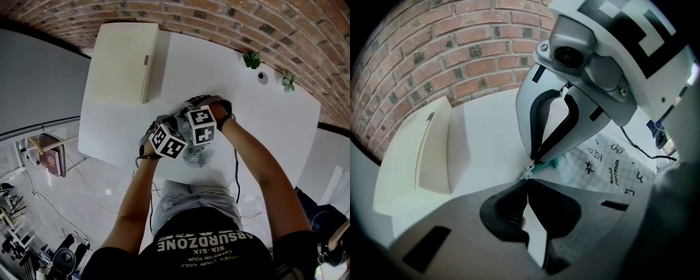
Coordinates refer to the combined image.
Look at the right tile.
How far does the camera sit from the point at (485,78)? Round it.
Estimated at 25 centimeters.

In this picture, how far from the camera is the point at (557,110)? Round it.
Around 22 centimeters.

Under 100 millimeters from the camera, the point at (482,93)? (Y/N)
N.

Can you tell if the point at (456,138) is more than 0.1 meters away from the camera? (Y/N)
Y.

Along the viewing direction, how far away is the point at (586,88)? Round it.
7 centimeters.

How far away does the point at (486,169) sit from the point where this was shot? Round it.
The depth is 12 centimeters.

